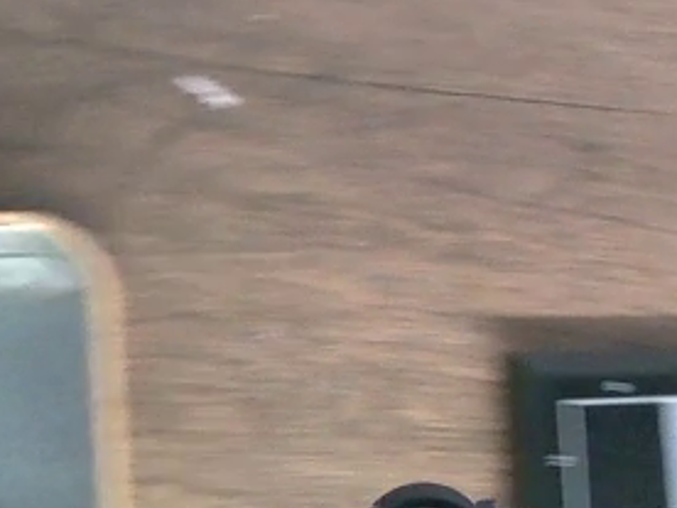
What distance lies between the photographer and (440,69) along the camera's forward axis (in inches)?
11.72

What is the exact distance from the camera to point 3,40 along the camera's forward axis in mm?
271

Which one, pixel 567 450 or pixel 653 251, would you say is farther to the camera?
pixel 653 251

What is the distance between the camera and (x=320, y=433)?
27.1cm

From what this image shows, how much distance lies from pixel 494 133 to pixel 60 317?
138 mm

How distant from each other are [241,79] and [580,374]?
130 millimetres

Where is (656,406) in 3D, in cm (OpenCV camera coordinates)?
(9.3, 4.5, 27.6)

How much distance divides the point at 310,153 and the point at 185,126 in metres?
0.04

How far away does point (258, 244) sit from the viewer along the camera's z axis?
10.87 inches

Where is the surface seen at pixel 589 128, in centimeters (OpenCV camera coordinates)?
(8.2, -4.1, 30.6)

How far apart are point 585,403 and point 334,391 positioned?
7.1 centimetres

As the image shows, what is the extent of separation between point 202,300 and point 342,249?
0.139ft

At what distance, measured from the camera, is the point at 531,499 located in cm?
26.4

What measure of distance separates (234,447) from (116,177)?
0.264 feet

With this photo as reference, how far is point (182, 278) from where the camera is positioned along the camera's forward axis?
270mm

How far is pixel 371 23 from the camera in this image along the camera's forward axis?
0.30m

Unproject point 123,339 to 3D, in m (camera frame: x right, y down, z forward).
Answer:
(-0.057, 0.023, 0.264)

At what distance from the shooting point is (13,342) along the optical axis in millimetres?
254

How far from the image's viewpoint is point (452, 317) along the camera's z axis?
0.934 feet

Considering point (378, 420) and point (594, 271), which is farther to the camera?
point (594, 271)
